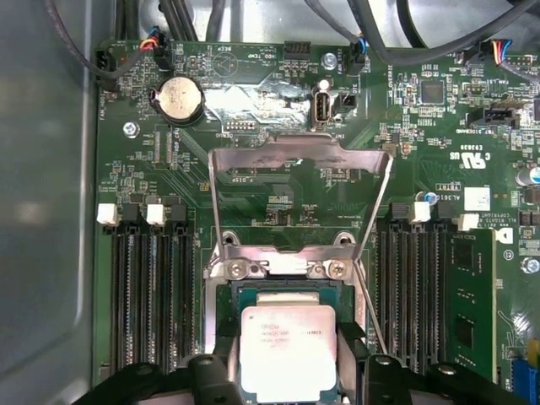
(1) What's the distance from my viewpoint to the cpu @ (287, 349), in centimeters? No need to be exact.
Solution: roughly 15 centimeters
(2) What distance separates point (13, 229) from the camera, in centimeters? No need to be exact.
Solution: roughly 11 centimeters
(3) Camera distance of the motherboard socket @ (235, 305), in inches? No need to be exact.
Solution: roughly 6 inches
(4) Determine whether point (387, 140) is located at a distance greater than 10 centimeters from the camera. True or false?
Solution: true
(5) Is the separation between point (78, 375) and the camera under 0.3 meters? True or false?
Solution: true
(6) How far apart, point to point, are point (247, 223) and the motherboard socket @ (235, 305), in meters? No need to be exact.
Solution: roughly 0.04 meters
